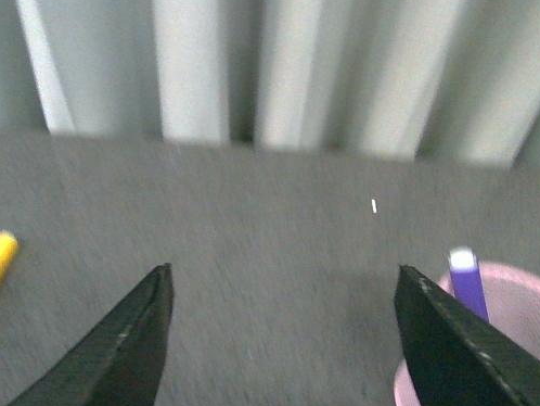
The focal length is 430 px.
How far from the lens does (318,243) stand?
0.43m

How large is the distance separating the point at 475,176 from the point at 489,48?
5.96 inches

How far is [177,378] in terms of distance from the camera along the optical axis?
1.000 ft

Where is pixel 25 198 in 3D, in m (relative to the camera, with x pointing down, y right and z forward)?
(-0.005, -0.254, 0.432)

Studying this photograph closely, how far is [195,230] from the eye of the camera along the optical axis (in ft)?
1.39

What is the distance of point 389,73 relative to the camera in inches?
19.96

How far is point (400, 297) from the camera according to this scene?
0.331 ft

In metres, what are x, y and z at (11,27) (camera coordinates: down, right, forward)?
(-0.201, -0.296, 0.468)

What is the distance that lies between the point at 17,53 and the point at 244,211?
1.092 ft

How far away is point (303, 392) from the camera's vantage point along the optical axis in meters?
0.31

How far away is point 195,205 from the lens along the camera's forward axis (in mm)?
452

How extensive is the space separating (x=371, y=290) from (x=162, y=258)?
188 millimetres

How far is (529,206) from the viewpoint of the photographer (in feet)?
1.68

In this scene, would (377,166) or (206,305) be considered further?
(377,166)

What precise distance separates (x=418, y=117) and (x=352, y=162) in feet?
0.31

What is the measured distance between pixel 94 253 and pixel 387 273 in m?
0.27

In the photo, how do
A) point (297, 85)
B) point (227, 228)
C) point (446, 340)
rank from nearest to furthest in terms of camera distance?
point (446, 340) < point (227, 228) < point (297, 85)

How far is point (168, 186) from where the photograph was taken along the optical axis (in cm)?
47.1

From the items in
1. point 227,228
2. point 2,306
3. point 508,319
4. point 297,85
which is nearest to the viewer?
point 508,319

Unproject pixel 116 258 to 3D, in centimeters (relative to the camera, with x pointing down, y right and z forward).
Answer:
(5.0, -13.8, 38.2)

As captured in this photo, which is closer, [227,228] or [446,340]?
[446,340]

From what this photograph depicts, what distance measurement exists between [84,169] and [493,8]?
48.9 centimetres

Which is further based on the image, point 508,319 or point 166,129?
point 166,129
